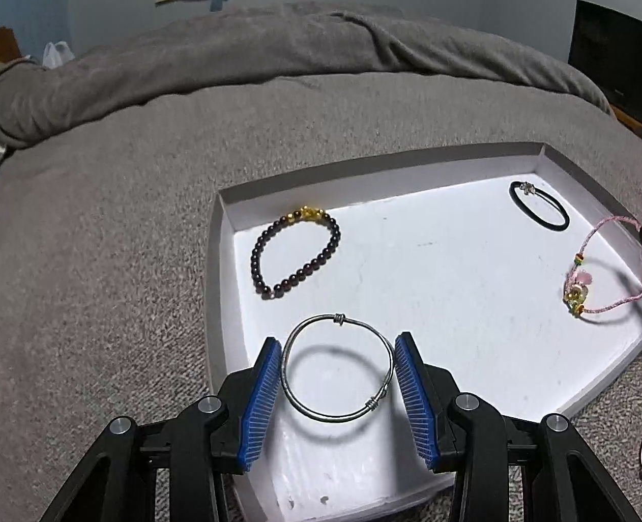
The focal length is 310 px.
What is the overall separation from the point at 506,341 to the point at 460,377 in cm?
3.6

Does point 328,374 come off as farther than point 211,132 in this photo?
No

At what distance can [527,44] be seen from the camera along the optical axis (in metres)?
1.273

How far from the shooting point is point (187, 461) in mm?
55

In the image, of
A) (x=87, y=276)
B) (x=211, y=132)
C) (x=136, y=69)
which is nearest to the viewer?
(x=87, y=276)

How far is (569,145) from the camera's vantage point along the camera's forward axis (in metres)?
0.316

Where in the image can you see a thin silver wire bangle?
(338,369)

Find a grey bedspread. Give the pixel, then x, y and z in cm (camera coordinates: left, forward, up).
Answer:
(101,246), at (18.0, 21.0, 1.3)

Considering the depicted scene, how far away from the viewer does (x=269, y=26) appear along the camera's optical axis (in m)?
0.507

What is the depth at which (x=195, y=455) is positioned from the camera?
57 millimetres

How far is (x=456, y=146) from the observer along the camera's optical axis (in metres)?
0.215

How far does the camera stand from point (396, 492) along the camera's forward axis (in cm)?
9.9

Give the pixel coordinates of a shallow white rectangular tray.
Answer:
(591, 348)

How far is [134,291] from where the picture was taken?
177 mm

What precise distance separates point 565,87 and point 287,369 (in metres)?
0.904

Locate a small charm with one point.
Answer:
[539,206]

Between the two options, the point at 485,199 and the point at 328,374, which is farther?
the point at 485,199

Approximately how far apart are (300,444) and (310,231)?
13.2cm

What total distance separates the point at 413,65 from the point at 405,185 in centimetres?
44.9

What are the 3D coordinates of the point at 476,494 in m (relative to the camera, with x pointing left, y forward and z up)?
(-0.029, 0.043, -0.045)

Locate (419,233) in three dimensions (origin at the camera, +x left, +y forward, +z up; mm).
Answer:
(-65, 201, 19)
